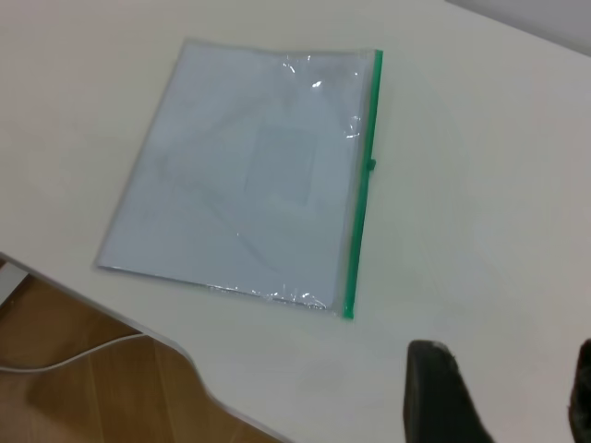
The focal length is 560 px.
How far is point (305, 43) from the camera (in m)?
0.678
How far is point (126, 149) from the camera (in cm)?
58.7
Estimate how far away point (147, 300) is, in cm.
50.1
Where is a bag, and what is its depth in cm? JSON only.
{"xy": [250, 176], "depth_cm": 57.4}
